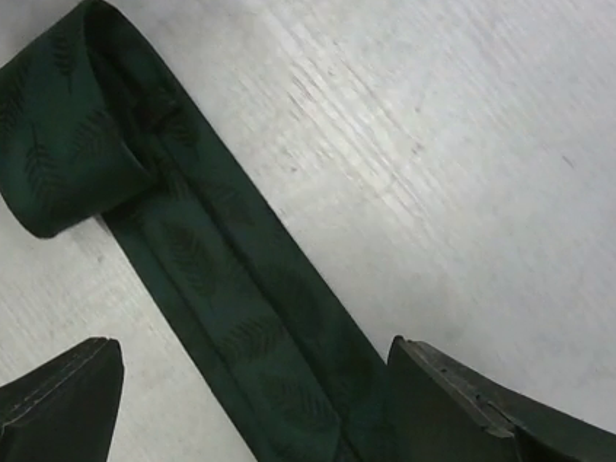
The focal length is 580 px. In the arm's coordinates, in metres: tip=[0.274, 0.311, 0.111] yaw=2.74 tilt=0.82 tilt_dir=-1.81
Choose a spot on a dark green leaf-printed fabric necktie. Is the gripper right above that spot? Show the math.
Dark green leaf-printed fabric necktie: at (91, 130)
Going straight down, the gripper lands at: (288, 299)
Offset right in the picture ≈ -0.069 m
Offset up in the picture ≈ 0.067 m
Picture right, in the arm's axes = (cos(yaw), sin(yaw)) = (cos(2.74), sin(2.74)) = (-0.920, 0.391)
Picture up, in the arm's axes = (-sin(yaw), cos(yaw)) = (-0.391, -0.920)
Move = offset right · picture right + offset up · picture up = -0.069 · (-0.920, 0.391) + 0.067 · (-0.391, -0.920) = (0.037, -0.089) m
New position = tip + move = (0.274, 0.311) + (0.037, -0.089) = (0.311, 0.222) m
Length of the move = √(0.037² + (-0.089)²) = 0.096 m
Lined up (within 0.02 m)? 0.096 ≥ 0.02, so no
